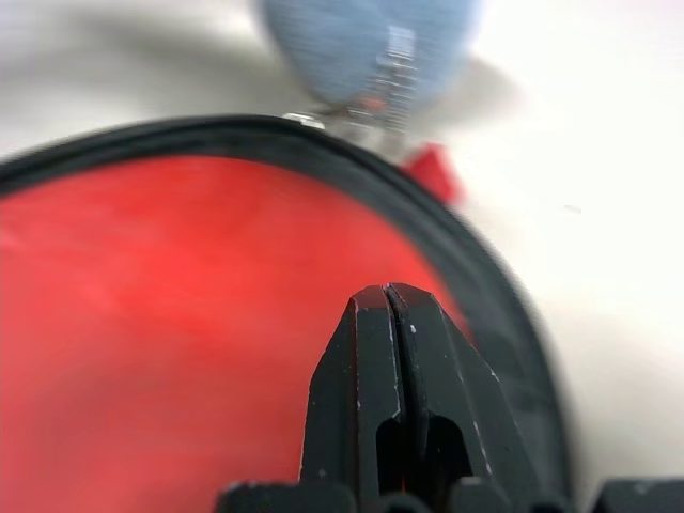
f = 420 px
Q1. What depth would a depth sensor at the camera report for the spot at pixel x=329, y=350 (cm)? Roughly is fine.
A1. 7cm

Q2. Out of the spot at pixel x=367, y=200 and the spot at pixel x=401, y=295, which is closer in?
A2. the spot at pixel x=401, y=295

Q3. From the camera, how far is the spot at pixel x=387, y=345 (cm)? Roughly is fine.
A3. 7cm

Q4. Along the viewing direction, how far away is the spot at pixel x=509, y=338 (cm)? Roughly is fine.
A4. 12cm

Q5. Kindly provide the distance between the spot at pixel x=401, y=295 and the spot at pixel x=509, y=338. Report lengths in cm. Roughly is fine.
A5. 5cm

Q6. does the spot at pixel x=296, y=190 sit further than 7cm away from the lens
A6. yep

